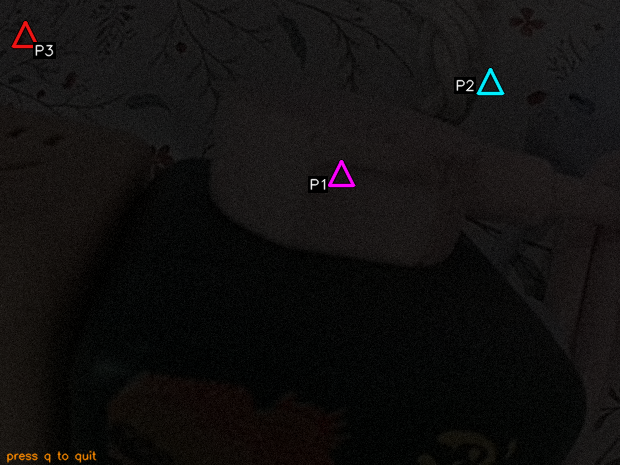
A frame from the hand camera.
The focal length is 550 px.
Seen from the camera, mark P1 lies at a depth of 6.0cm.
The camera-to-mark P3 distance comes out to 33.0cm.
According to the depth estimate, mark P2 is 20.7cm from the camera.
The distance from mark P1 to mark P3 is 36.0cm.
